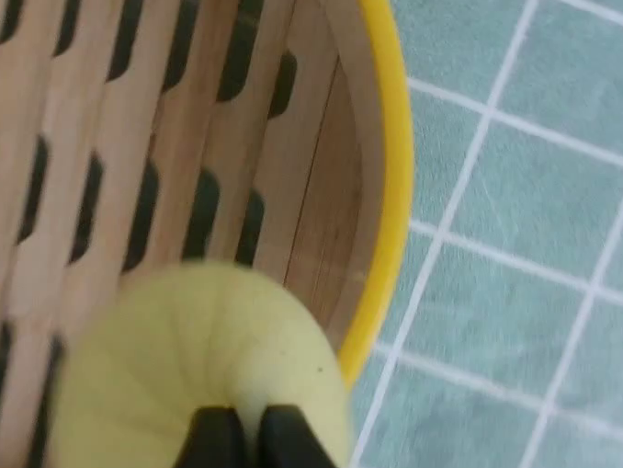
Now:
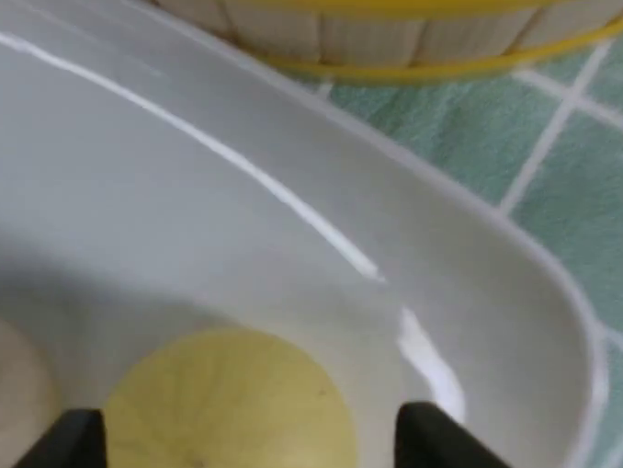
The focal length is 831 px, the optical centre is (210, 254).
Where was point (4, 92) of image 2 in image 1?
out of view
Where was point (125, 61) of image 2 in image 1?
out of view
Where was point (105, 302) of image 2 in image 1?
out of view
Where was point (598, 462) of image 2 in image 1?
out of view
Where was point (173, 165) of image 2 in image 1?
out of view
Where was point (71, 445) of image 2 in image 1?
on the gripper
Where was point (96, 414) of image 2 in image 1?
on the gripper
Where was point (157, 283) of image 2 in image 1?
out of view
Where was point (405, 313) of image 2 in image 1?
out of view
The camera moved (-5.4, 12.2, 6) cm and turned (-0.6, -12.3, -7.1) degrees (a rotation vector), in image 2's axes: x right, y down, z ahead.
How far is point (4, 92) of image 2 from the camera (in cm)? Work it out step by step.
In image 1: out of view, so can't triangulate
Depth ≈ 19.3 cm
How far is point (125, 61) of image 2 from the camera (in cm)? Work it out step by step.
In image 1: out of view, so can't triangulate
Depth ≈ 18.2 cm
